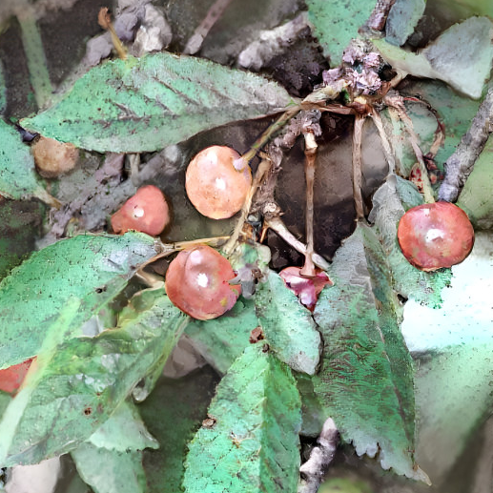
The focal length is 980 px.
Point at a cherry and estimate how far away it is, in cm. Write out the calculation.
Position in the image: (201, 283)
Opposite edges: (174, 257), (229, 309)
Apparent span = √((229 - 174)² + (309 - 257)²) = 76 px
Physical span ≈ 1.2 cm
Depth = focal length · physical span / apparent span = 980 · 1.2 / 76 = 15.5 cm
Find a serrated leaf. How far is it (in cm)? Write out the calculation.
Position in the image: (154, 102)
Opposite edges: (21, 123), (280, 87)
Apparent span = √((280 - 21)² + (123 - 87)²) = 261 px
Physical span ≈ 4.4 cm
Depth = focal length · physical span / apparent span = 980 · 4.4 / 261 = 16.5 cm
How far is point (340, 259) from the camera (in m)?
0.163
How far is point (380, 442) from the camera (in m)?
0.162
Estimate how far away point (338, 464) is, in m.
0.165
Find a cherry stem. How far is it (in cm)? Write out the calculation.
Position in the image: (309, 201)
Opposite edges: (309, 276), (311, 131)
Apparent span = √((311 - 309)² + (276 - 131)²) = 145 px
Physical span ≈ 2.4 cm
Depth = focal length · physical span / apparent span = 980 · 2.4 / 145 = 16.2 cm
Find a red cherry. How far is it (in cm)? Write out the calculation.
Position in the image: (435, 236)
Opposite edges: (398, 238), (473, 232)
Apparent span = √((473 - 398)² + (238 - 232)²) = 75 px
Physical span ≈ 1.2 cm
Depth = focal length · physical span / apparent span = 980 · 1.2 / 75 = 15.7 cm
